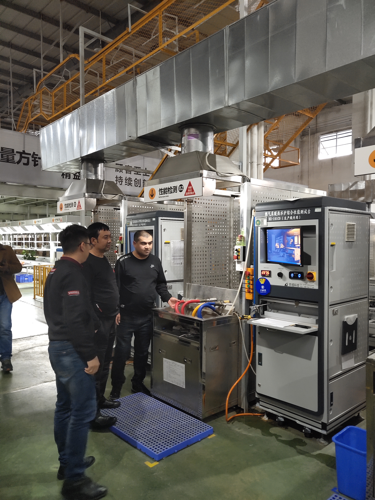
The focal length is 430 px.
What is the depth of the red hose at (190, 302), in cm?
409.2
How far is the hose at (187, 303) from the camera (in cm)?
409.2
